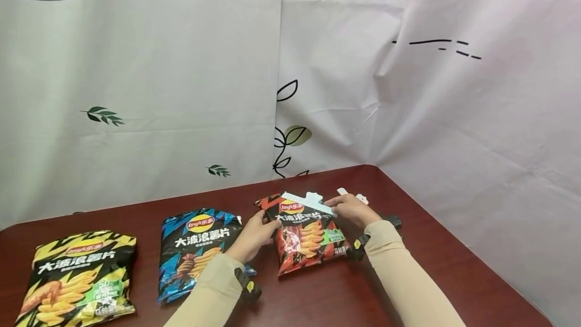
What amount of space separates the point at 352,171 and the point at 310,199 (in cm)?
28.6

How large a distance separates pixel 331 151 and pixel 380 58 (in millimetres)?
305

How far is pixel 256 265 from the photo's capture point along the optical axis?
54.7 centimetres

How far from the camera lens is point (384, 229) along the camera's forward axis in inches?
17.85

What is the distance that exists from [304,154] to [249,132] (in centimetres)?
18.8

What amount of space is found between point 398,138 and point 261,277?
1.736 feet

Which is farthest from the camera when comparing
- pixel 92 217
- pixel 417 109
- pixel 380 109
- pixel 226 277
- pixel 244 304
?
pixel 92 217

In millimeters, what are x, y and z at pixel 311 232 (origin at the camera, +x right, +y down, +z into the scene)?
(43, 160, 544)

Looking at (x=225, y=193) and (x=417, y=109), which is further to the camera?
(x=225, y=193)

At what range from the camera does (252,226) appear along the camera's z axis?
48.5cm

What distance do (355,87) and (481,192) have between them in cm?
38.3

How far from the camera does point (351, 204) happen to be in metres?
0.532

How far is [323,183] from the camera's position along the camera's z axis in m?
0.815

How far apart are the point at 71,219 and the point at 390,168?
4.484 feet

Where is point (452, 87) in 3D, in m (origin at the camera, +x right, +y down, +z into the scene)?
(0.332, -0.172, 0.536)

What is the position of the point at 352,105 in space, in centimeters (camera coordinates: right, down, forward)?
(16.3, -16.9, 68.9)

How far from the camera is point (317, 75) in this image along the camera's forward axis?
63.0 cm

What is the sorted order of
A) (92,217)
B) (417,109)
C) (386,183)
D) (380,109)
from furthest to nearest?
(92,217), (386,183), (380,109), (417,109)

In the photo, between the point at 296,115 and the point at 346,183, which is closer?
the point at 296,115

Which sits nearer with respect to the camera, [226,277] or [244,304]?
[226,277]

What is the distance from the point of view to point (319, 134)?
74.5 cm

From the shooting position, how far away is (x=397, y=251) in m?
0.422

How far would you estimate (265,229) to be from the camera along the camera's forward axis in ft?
1.593
